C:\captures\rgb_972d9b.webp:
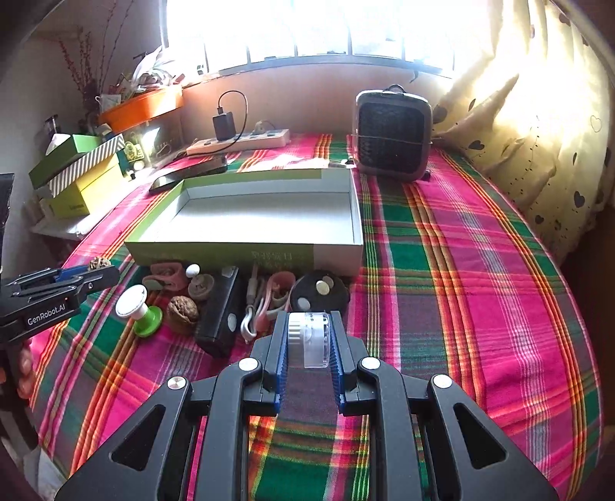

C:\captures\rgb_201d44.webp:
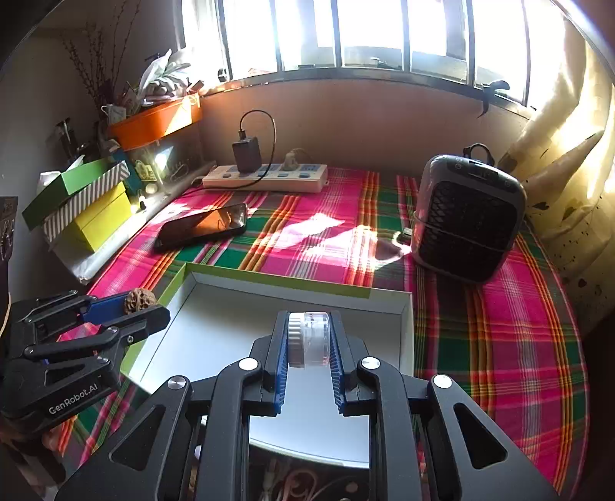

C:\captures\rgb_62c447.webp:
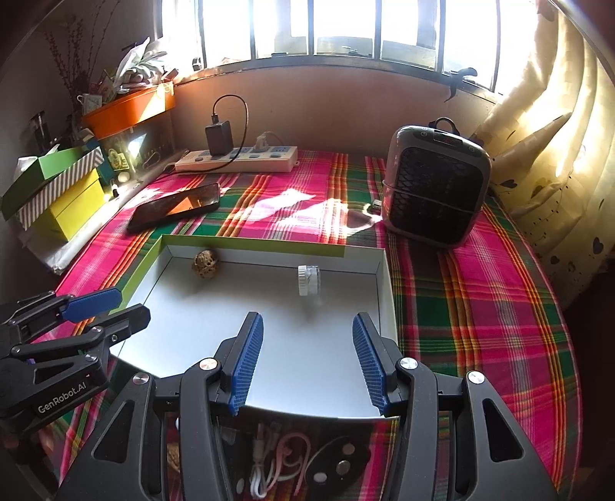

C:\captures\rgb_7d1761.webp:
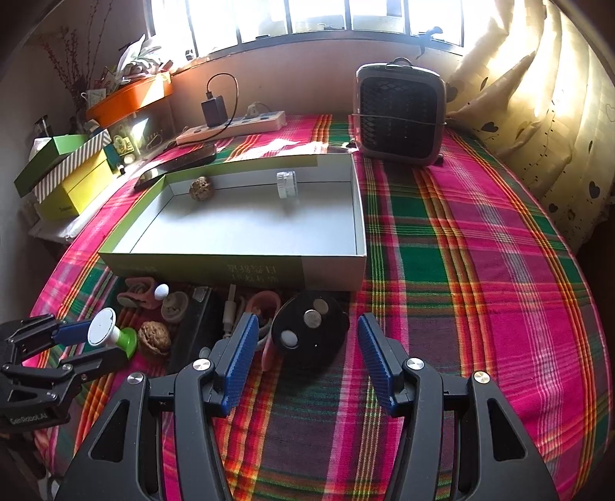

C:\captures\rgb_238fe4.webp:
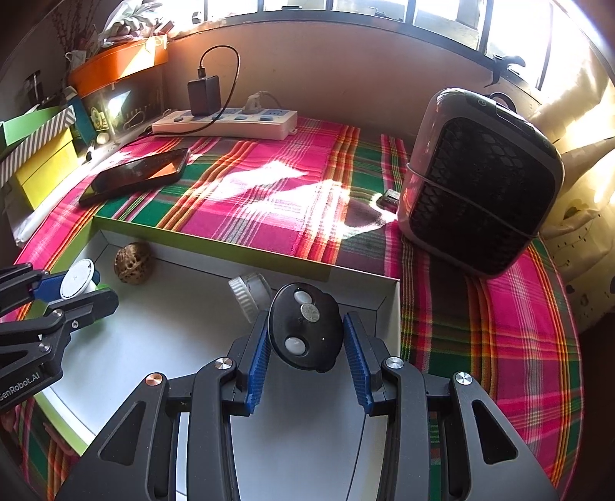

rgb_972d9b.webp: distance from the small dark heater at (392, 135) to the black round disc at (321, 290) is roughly 25 cm
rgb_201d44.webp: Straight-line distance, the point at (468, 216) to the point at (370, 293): 12 cm.
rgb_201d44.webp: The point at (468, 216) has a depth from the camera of 18 cm.
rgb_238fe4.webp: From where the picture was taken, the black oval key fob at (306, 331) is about 11 cm away.
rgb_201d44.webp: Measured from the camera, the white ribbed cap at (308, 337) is 10 cm away.
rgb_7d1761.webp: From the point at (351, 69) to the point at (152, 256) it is 55 cm.
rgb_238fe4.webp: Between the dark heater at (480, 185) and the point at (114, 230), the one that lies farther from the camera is the point at (114, 230).
